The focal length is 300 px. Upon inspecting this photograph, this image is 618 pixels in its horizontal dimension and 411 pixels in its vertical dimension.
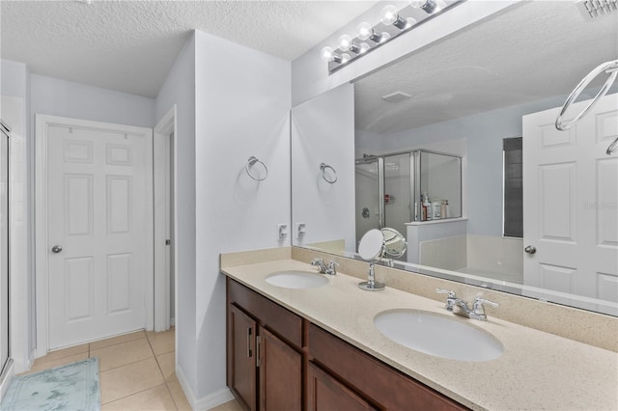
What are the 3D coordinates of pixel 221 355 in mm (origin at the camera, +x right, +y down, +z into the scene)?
(-568, 976, 1981)

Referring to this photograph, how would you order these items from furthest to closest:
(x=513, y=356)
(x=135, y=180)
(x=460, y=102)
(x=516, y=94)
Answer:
(x=135, y=180) → (x=460, y=102) → (x=516, y=94) → (x=513, y=356)

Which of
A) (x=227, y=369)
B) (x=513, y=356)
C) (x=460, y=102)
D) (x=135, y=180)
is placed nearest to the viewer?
(x=513, y=356)

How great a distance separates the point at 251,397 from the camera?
166cm

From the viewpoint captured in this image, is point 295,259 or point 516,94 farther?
point 295,259

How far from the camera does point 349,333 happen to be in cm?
102

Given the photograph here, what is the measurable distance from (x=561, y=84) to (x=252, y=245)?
1.78 meters

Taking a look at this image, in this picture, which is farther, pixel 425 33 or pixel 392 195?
pixel 392 195

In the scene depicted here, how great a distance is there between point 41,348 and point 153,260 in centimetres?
106

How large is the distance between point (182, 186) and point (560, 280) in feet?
6.83

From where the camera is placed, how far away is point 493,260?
1.23 m

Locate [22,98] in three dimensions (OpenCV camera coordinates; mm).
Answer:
(-2142, -798, 2281)

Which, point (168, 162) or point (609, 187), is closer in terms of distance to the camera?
point (609, 187)

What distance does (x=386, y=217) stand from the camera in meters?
1.68

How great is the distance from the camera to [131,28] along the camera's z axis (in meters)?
1.84

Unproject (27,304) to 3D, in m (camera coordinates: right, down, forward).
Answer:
(-2.18, 0.77, 2.36)

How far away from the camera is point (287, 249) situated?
2.28 meters

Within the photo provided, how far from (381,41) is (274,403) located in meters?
1.89

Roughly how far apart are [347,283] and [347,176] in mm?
667

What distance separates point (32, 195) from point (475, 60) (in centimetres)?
322

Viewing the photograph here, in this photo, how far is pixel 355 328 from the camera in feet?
3.47

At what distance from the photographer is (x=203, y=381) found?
1.90 metres

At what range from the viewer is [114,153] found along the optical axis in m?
2.88
